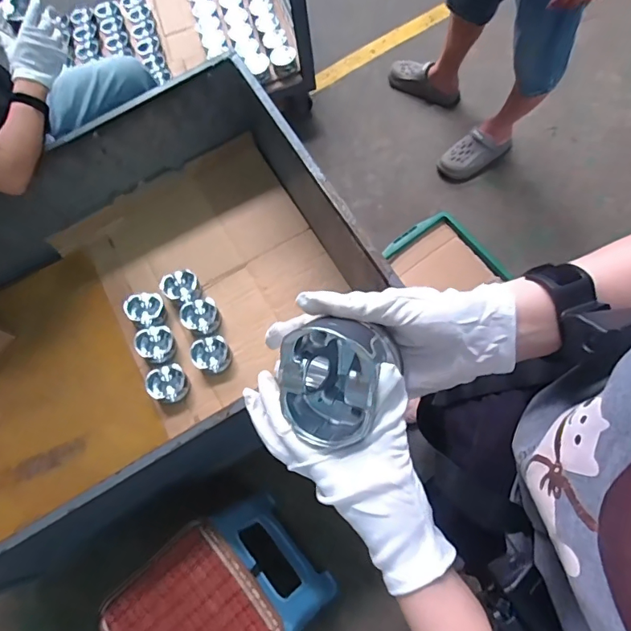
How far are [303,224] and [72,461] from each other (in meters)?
0.790

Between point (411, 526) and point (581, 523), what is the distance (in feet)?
0.324

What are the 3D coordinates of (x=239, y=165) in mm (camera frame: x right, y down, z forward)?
(-203, -399, 1257)

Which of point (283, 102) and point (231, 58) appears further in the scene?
point (283, 102)

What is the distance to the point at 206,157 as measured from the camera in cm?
122.7

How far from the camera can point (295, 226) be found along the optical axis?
3.968 ft

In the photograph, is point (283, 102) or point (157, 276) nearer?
point (157, 276)

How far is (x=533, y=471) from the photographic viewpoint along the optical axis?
29.1cm

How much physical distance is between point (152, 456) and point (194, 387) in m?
0.314

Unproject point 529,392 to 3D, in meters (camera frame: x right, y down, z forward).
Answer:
(0.200, 0.072, 0.419)

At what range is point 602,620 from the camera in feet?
0.717

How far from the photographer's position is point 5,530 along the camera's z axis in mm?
1019

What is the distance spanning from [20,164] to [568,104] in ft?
5.586

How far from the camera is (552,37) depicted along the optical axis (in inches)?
43.13

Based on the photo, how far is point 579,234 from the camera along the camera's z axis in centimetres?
145.3

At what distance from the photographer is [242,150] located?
4.056 ft

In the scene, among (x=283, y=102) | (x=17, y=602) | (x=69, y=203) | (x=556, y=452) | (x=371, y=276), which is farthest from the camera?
(x=283, y=102)

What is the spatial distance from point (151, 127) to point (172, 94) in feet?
0.294

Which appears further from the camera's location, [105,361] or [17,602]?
[17,602]

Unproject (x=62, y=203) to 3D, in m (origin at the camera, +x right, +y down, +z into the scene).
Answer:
(-0.609, -0.268, 1.143)

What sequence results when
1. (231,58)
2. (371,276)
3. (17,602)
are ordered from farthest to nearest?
(17,602)
(231,58)
(371,276)

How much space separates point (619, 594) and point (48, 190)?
1238mm

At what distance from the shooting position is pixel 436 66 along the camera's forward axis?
1.609 metres
